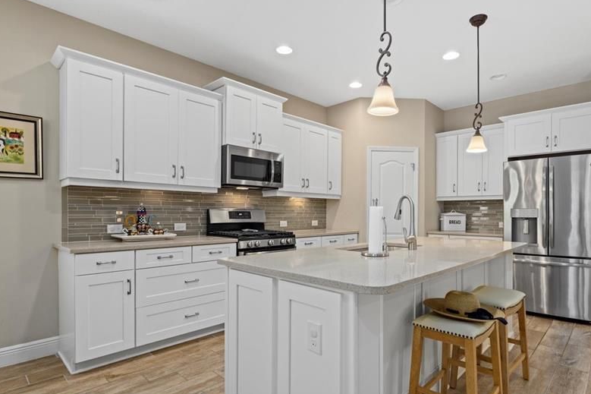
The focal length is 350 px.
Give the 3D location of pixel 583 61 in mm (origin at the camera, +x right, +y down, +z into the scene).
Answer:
(3070, -1445, 3586)

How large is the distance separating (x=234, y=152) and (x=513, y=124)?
11.2 ft

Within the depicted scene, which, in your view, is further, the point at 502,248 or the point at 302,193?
the point at 302,193

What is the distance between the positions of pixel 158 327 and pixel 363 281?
2304 mm

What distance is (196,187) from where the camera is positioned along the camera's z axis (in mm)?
3555

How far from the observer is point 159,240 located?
10.6ft

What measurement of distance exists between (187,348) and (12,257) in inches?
58.6

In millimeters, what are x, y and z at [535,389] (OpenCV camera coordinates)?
(1576, 1266, 2129)

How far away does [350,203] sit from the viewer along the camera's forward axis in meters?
5.13

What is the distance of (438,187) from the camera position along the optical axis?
5.14 m

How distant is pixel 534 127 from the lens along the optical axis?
404cm

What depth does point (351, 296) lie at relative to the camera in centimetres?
131

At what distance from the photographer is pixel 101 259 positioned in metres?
2.69

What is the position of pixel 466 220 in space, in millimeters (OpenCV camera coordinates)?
(2582, 357, 5068)

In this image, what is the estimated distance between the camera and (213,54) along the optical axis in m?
3.77

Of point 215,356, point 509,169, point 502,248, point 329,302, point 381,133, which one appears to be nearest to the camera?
point 329,302

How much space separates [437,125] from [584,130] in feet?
6.29

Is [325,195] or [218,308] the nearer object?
[218,308]

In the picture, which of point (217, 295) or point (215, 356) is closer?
point (215, 356)

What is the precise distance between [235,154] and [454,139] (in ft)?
10.5

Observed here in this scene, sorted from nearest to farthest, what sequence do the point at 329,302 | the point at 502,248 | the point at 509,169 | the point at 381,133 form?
the point at 329,302 < the point at 502,248 < the point at 509,169 < the point at 381,133

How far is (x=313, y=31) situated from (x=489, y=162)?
3.03 metres

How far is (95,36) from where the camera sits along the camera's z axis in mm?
3288
